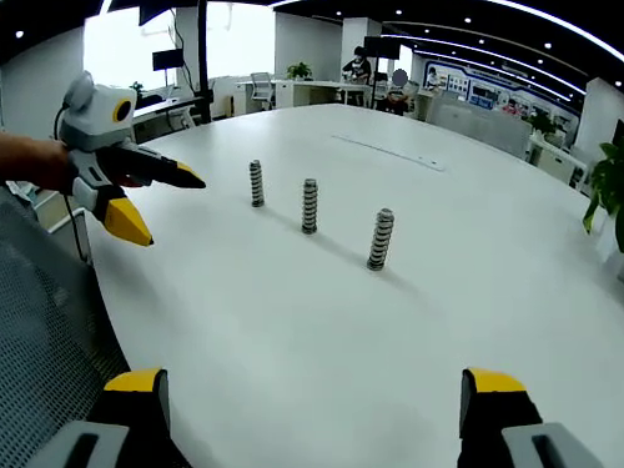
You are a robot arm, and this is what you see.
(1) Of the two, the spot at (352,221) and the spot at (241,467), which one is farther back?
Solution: The more distant is the spot at (352,221).
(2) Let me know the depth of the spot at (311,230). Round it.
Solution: The camera is 28 centimeters from the spot at (311,230).
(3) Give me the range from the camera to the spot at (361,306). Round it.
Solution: It's roughly 20 centimeters from the lens.
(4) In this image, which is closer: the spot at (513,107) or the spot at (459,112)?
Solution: The spot at (459,112), I think.
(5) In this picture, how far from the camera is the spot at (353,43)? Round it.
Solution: It's roughly 414 centimeters from the lens.
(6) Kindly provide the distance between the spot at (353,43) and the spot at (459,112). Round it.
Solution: I get 462 centimeters.
